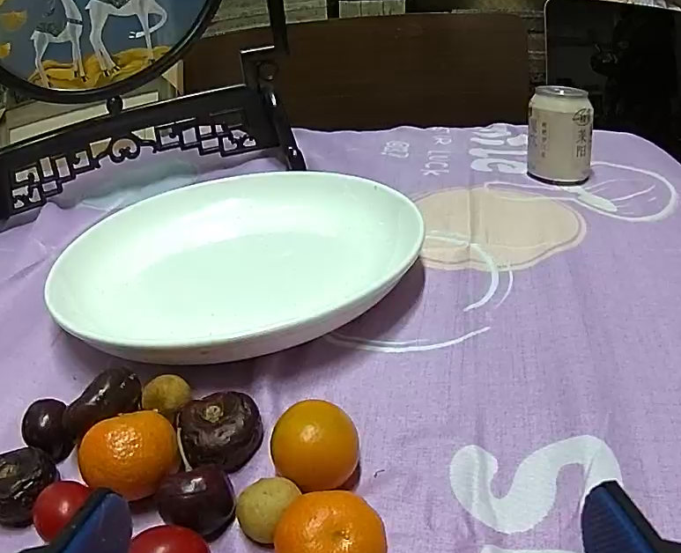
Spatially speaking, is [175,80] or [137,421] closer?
[137,421]

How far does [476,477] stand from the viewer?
202mm

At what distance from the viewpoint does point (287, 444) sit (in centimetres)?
19.8

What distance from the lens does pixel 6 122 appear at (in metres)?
1.333

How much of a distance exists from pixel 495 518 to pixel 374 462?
57 mm

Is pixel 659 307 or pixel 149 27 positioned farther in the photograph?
pixel 149 27

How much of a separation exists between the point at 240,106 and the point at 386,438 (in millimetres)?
476

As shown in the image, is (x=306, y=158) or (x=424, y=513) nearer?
(x=424, y=513)

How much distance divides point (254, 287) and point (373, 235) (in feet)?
0.312

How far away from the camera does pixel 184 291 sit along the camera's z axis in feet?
1.159

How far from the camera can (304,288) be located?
0.341 m

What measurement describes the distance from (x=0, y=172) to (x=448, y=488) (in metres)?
0.596

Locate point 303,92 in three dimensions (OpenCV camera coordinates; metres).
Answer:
(-0.089, -0.439, 1.242)

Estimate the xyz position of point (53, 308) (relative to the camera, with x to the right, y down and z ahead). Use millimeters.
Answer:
(-171, 15, 290)

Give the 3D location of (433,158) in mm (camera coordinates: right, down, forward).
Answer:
(100, -129, 576)

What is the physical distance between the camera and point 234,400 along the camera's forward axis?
235mm

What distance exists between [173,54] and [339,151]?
0.223 m

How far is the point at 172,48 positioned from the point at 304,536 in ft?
1.765

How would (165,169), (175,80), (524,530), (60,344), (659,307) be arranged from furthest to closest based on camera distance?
(175,80), (165,169), (60,344), (659,307), (524,530)

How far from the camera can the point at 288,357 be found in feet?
0.948

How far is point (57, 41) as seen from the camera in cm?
49.3

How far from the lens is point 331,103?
1.240 m

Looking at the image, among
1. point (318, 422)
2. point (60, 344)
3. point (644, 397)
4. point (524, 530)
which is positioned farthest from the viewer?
point (60, 344)
